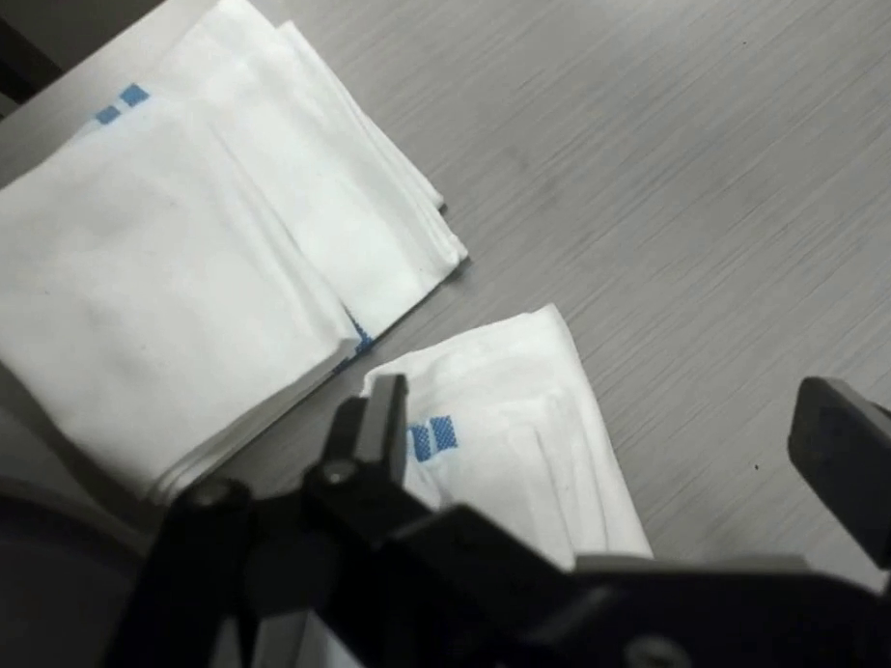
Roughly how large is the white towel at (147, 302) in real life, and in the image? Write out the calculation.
Real size ≈ 14.7 cm
Endpoints: (42, 164), (249, 436)
Apparent size = √((249 - 42)² + (436 - 164)²) = 342 px
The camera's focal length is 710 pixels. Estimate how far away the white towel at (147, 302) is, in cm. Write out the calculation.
Distance = focal length · real size / apparent size = 710 · 14.7 / 342 = 30.5 cm
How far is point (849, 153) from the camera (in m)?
0.36
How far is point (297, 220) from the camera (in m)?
0.32
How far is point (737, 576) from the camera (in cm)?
9.6
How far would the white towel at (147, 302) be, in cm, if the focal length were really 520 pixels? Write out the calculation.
Distance = focal length · real size / apparent size = 520 · 14.7 / 342 = 22.4 cm
